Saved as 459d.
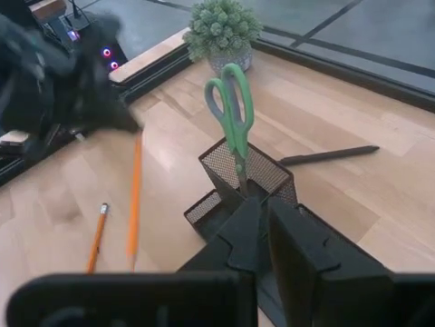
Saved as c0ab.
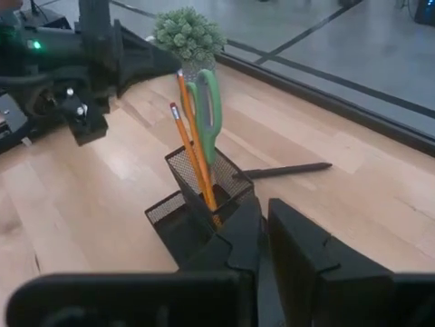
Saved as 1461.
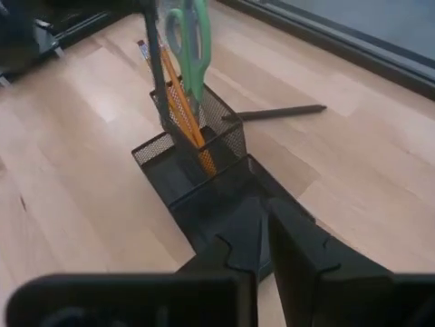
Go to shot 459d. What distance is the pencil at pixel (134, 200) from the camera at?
47.2 cm

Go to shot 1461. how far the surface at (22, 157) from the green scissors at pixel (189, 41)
32.2 cm

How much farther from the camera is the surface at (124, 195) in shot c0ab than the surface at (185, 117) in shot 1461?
12.9 cm

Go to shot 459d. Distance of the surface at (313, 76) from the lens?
55.5 cm

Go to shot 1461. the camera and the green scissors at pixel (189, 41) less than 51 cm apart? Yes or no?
Yes

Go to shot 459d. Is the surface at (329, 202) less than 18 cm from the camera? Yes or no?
No

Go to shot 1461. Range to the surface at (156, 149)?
40.5 cm

